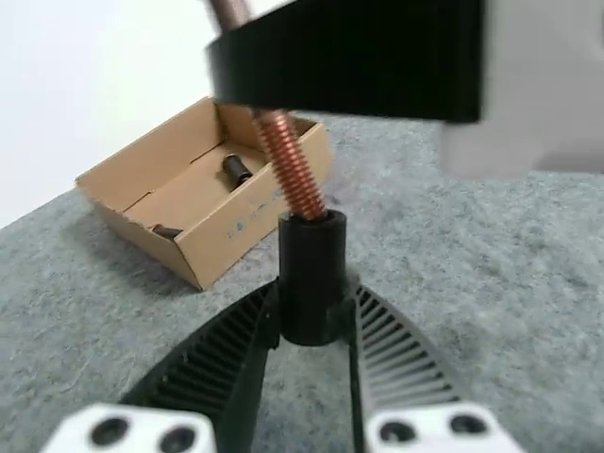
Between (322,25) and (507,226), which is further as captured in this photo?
(507,226)

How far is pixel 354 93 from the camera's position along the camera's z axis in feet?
0.227

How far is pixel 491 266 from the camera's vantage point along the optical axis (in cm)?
26.6

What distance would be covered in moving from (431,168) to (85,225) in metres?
0.314

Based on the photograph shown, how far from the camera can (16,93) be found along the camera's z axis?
0.394m

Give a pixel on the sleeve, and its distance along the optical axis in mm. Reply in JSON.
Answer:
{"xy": [312, 249], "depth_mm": 110}

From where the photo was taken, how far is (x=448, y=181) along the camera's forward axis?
0.335 meters

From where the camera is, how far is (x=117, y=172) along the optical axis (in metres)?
0.378

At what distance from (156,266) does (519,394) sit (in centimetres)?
25.6

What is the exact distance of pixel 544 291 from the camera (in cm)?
24.5

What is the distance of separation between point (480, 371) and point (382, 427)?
0.552 feet

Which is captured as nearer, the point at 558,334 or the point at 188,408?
the point at 188,408

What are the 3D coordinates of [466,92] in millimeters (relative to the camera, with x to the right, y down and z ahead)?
(23, -18, 59)

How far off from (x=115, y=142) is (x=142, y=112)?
4.5 centimetres

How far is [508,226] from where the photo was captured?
0.946ft

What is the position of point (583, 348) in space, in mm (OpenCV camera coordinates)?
(142, 62, 215)

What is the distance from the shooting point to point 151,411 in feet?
0.248

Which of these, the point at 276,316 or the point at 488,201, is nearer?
the point at 276,316
